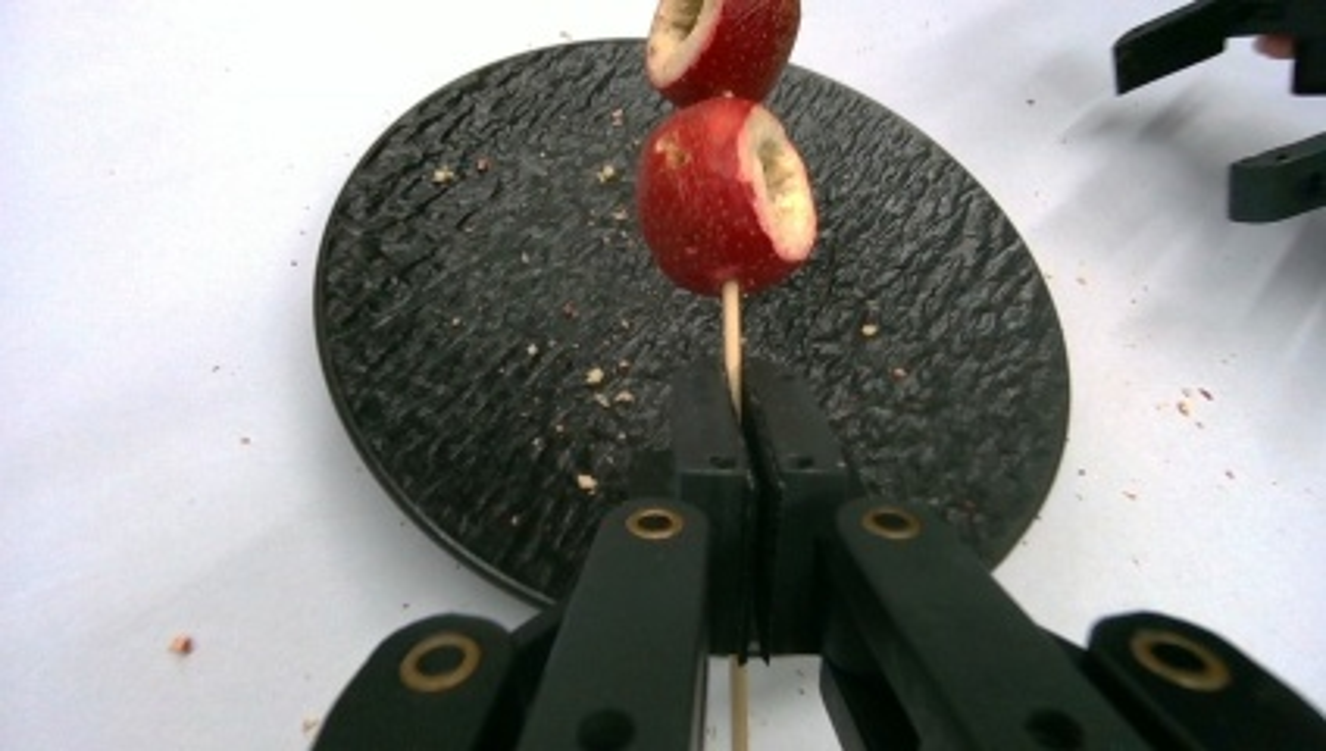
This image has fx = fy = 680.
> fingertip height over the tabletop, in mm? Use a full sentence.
The tool tip's height over the tabletop is 66 mm.
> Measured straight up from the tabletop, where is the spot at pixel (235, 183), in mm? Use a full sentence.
Measured up from the tabletop, the spot at pixel (235, 183) is at 0 mm.
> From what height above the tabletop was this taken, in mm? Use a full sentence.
The camera is 164 mm above the tabletop.
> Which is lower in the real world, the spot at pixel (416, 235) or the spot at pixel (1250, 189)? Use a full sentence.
Of the spot at pixel (416, 235) and the spot at pixel (1250, 189), the spot at pixel (416, 235) is lower.
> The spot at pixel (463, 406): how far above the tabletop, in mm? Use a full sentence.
Measured up from the tabletop, the spot at pixel (463, 406) is at 16 mm.
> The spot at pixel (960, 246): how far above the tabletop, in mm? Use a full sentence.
Relative to the tabletop, the height of the spot at pixel (960, 246) is 18 mm.
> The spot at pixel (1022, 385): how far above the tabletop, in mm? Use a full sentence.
The spot at pixel (1022, 385) is 19 mm above the tabletop.
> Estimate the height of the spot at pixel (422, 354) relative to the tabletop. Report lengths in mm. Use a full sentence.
Measured up from the tabletop, the spot at pixel (422, 354) is at 17 mm.
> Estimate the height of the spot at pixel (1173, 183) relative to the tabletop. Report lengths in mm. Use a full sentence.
Measured up from the tabletop, the spot at pixel (1173, 183) is at 0 mm.
